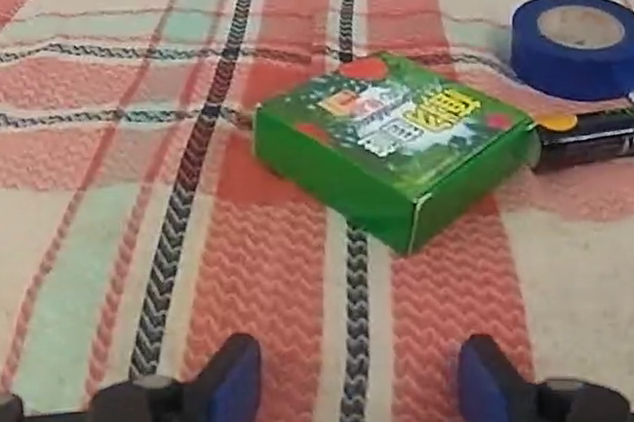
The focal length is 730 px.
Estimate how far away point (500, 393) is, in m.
0.11
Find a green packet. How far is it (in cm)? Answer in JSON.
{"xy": [400, 147], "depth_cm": 19.6}
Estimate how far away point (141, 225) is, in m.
0.19
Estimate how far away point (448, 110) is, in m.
0.21
